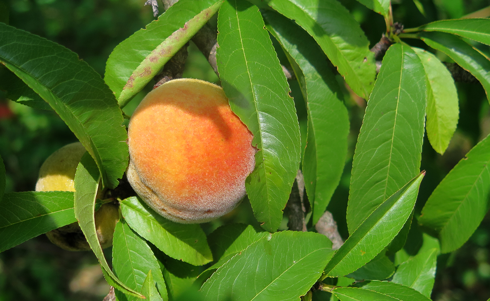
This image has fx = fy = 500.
Determine the length of the small green fruit at (65, 181). Tell me briefly.
Roughly 5 centimetres at its longest.
How broad is the sunlit leaf at (388, 134)? Tell me briefly.
3 centimetres or so.
Is the breadth of the ripe peach at (189, 152) smaller than 14 centimetres? Answer yes or no.
Yes.
Can you measure the ripe peach at (189, 152) to the green leaf at (318, 112)? Tell me briefly.
Roughly 7 centimetres.
Which is closer to the camera if you compare the ripe peach at (189, 152) and the green leaf at (318, 112)? Answer in a sentence.
That's the ripe peach.
